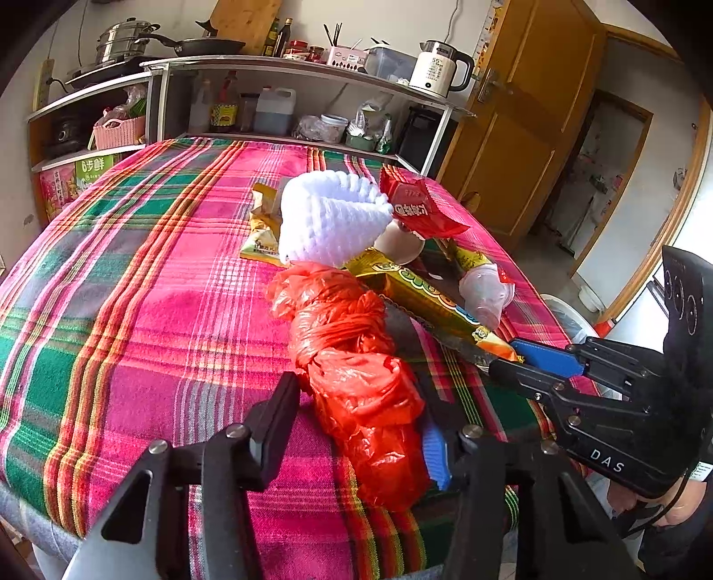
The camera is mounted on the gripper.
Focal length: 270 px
<question>The spot at (519, 126) is how far from the camera? I need it in m. Leave out the unit.</question>
<answer>0.893</answer>
<question>In this picture, how far from the camera is the spot at (237, 184)? I need it in m. Leave out the unit.</question>
<answer>0.276</answer>
<question>Give me the range from the camera to the spot at (576, 250). I need it in m. Leave out the unit.</question>
<answer>2.603</answer>
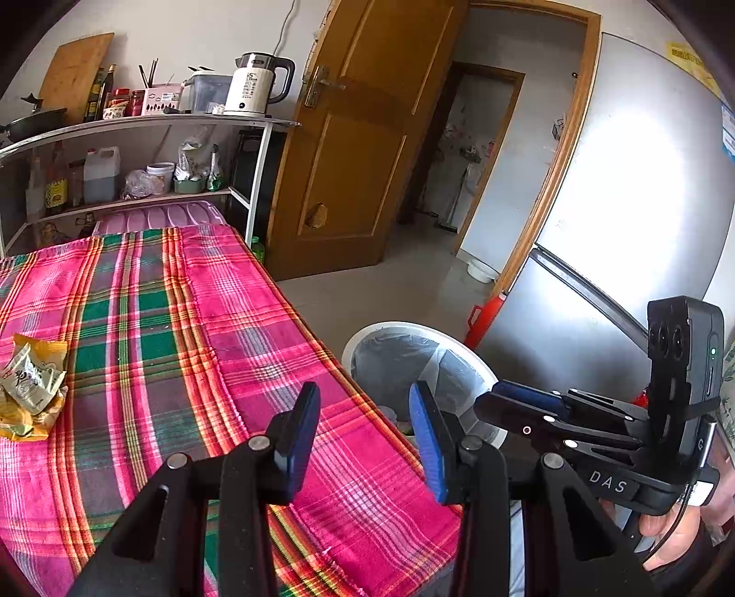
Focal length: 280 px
<question>The spot at (375, 512) is how far from the camera? I need it in m. Leave out the unit.</question>
<answer>0.158</answer>
<question>In this picture, how far from the camera is the spot at (134, 218)? I need it in m. Leave out the unit.</question>
<answer>0.765</answer>
<question>Give me the range from the camera to the spot at (465, 260). I need it in m. Leave out the unit.</question>
<answer>2.503</answer>
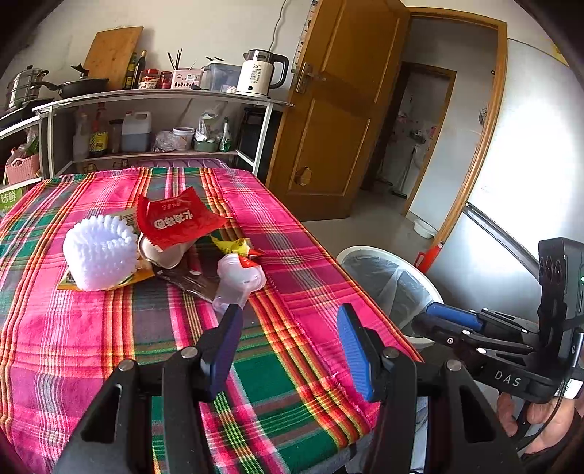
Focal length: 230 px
<question>The spot at (466, 346) is how far from the camera? I need it in m. Leave out the unit.</question>
<answer>0.107</answer>
<question>In this picture, how far from the camera is the spot at (170, 369)? I need it in m. Leave out the unit.</question>
<answer>0.062</answer>
<question>Give me the range from the camera to the spot at (419, 119). I need it in m. Leave out the unit.</question>
<answer>2.695</answer>
